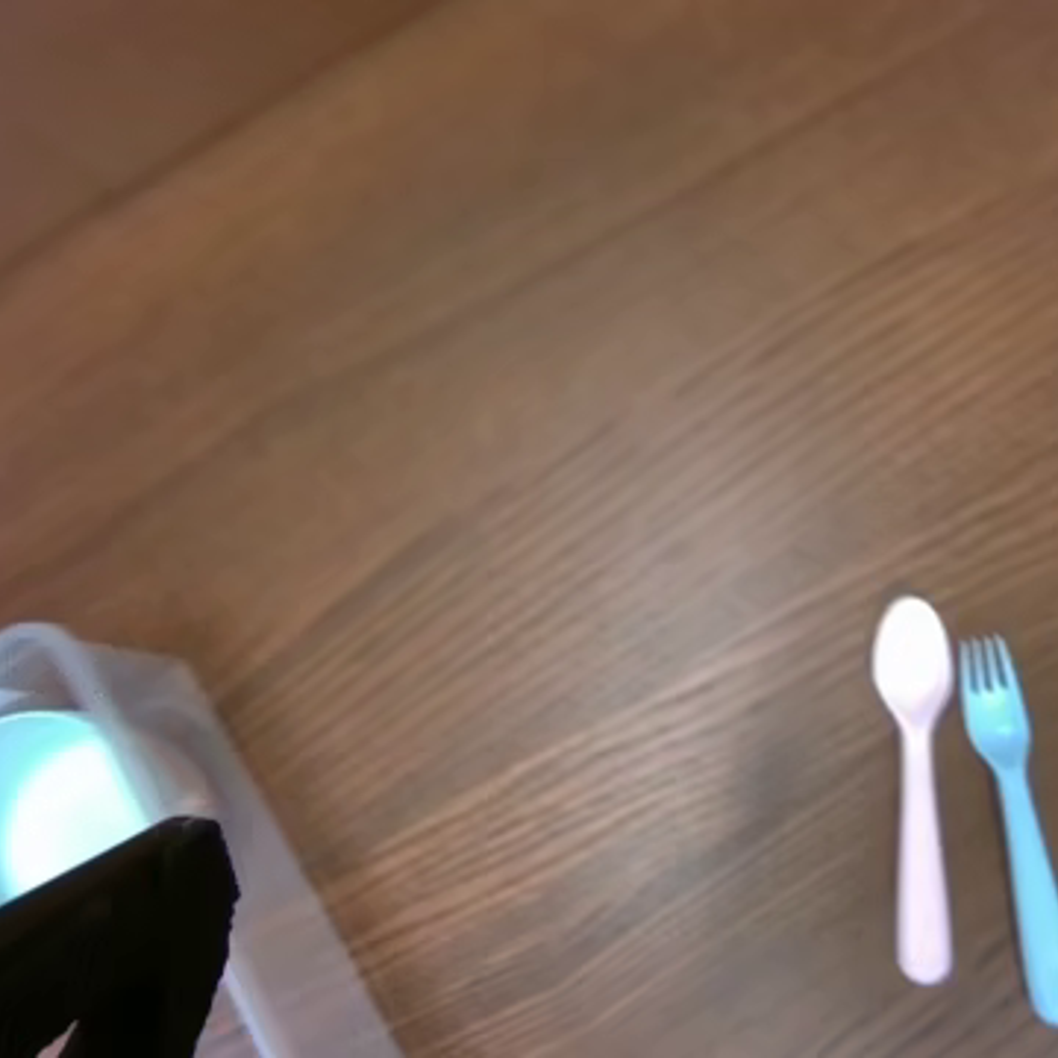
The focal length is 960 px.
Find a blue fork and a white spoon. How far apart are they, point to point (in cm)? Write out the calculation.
Blue fork: pixel (991, 692), depth ~ 40.9 cm
White spoon: pixel (915, 645), depth ~ 41.3 cm
Difference in the image plane ~ 3.8 cm
Depth difference = 41.3 - 40.9 = 0.4 cm
Straight-line distance = sqrt(difference in the image plane**2 + depth difference**2) = sqrt(3.8**2 + 0.4**2) = 3.8 cm
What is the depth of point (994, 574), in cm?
42.5
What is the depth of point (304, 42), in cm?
49.2
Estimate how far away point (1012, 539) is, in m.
0.426
